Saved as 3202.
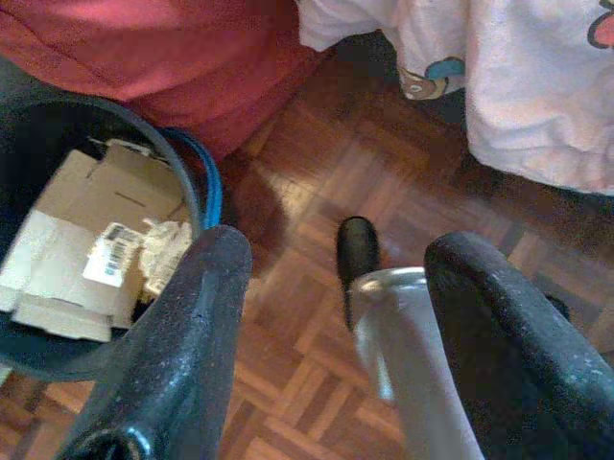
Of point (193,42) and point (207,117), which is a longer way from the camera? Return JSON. {"value": "point (207,117)"}
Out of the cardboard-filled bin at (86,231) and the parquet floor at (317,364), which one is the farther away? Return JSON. {"value": "parquet floor"}
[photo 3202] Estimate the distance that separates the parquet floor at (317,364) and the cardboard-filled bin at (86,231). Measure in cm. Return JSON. {"value_cm": 41.4}
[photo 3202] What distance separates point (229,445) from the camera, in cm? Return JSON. {"value_cm": 68.0}
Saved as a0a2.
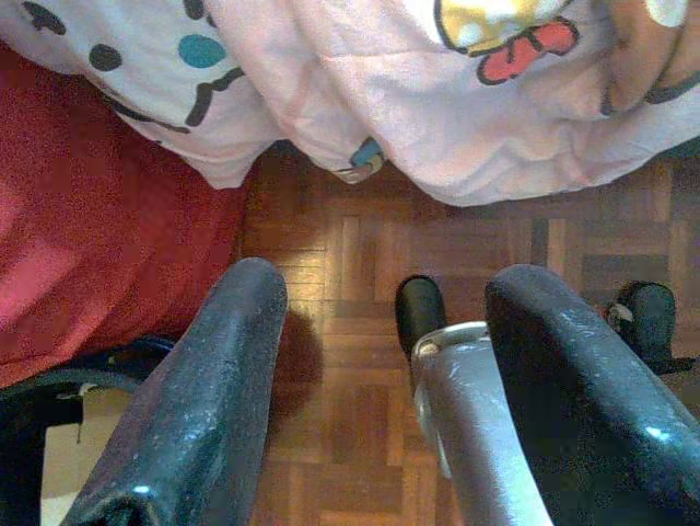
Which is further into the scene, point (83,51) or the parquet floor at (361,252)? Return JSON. {"value": "parquet floor at (361,252)"}
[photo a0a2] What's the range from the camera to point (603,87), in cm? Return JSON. {"value_cm": 26.0}
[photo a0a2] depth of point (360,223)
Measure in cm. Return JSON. {"value_cm": 65.2}
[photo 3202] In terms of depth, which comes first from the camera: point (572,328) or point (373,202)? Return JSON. {"value": "point (572,328)"}
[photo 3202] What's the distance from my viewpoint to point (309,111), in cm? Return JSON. {"value_cm": 65.3}
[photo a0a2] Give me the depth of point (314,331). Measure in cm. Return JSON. {"value_cm": 66.4}
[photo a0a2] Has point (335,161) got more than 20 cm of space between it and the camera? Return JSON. {"value": true}
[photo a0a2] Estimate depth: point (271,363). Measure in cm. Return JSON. {"value_cm": 8.6}
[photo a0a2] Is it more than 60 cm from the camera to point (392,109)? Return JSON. {"value": false}
